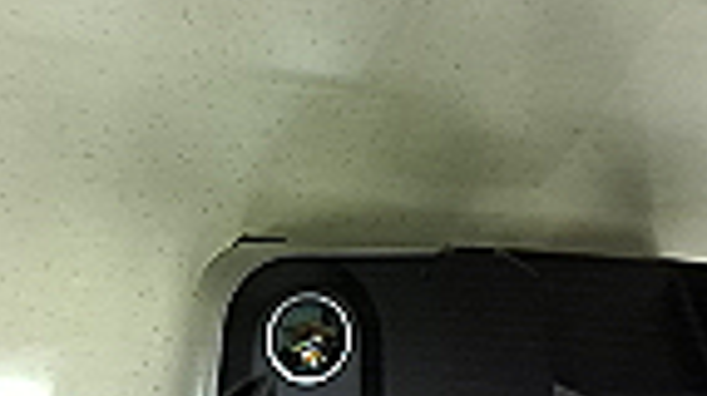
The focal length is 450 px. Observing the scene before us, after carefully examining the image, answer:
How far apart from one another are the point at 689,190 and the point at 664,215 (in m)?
0.074

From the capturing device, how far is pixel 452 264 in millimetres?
316

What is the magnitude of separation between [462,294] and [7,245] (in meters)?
0.512

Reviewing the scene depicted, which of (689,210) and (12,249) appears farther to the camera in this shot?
(689,210)

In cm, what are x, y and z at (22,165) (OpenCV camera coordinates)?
(-39.6, -3.8, 52.5)

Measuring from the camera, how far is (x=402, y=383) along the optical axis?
284 millimetres

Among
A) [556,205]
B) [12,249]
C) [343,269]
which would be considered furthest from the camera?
[556,205]

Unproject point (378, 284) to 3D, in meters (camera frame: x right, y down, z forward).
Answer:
(0.016, 0.058, 0.298)

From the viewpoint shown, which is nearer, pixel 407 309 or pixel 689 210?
pixel 407 309

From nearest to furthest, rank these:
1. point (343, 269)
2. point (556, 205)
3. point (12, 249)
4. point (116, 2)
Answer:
1. point (343, 269)
2. point (12, 249)
3. point (116, 2)
4. point (556, 205)

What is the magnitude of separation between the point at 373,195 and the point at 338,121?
0.380ft

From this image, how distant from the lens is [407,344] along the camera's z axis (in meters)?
0.292

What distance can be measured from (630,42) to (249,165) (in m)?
0.699

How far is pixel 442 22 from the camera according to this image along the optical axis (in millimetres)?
714

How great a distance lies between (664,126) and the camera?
0.784 meters

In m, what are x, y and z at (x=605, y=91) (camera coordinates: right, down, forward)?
(0.423, -0.179, 0.767)

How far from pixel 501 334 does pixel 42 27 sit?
641 mm

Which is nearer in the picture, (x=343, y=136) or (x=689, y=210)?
(x=343, y=136)

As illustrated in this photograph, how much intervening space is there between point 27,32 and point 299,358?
22.44 inches

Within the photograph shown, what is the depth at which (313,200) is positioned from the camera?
1.953 ft

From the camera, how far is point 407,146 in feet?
2.136

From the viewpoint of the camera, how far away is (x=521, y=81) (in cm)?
72.8

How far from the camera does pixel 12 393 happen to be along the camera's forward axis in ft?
1.562
